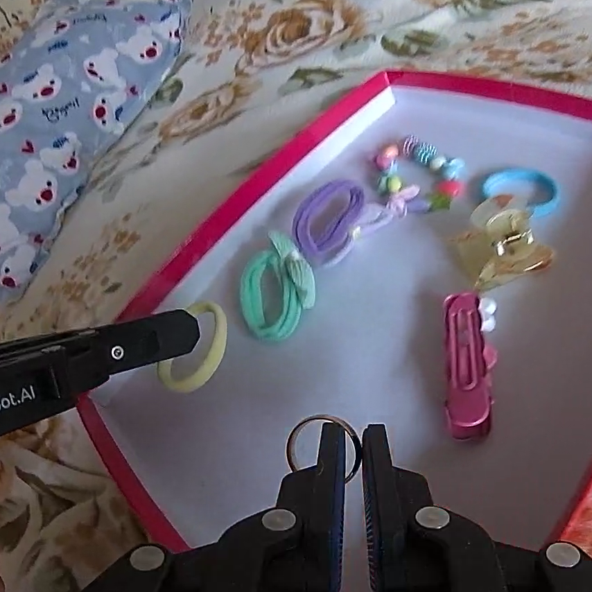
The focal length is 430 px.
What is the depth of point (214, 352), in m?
0.193
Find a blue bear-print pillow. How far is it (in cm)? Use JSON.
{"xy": [17, 154], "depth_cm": 39.9}
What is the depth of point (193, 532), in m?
0.157
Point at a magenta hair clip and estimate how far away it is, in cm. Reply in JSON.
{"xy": [468, 314], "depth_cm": 16.0}
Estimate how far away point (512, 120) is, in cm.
22.7
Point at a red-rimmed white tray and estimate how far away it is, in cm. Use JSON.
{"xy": [198, 461], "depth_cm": 17.5}
